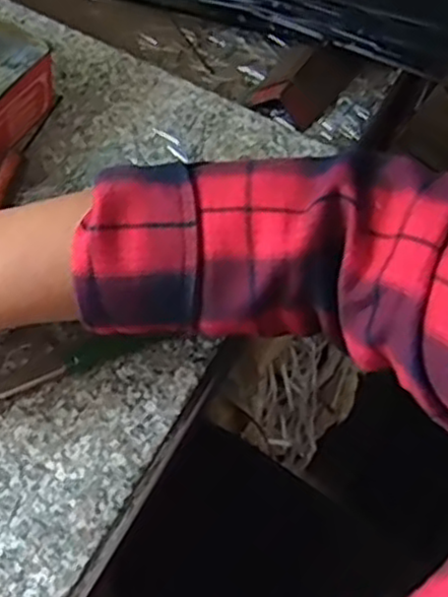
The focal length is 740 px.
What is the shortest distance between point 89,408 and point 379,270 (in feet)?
0.57

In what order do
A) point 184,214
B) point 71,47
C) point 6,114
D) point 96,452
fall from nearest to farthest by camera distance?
point 184,214 < point 96,452 < point 6,114 < point 71,47

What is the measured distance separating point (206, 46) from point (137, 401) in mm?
353

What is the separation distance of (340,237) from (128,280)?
97 millimetres

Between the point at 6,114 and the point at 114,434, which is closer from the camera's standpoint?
the point at 114,434

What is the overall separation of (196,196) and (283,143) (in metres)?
0.22

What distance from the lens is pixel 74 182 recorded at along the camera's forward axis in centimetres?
47.8

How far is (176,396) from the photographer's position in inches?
16.15

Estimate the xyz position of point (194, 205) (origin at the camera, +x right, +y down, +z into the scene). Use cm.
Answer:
(-1.4, -4.2, 33.2)

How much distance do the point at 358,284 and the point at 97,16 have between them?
0.43m

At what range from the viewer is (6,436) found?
1.251 ft

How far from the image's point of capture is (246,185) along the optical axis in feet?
1.11

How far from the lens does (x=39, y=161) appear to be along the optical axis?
49.2 centimetres

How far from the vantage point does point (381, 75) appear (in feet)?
2.04

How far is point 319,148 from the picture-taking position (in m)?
0.54

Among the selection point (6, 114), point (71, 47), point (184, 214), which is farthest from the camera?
point (71, 47)

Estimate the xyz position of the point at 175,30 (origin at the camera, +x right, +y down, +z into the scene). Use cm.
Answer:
(-4.2, -23.1, 62.2)

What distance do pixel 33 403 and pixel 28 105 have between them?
212 mm

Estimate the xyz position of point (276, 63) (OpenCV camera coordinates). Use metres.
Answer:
(0.044, -0.199, 0.618)

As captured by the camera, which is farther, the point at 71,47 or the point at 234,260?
the point at 71,47

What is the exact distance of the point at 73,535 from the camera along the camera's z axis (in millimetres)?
361

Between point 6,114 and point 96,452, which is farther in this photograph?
point 6,114

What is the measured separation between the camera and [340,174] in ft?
1.09
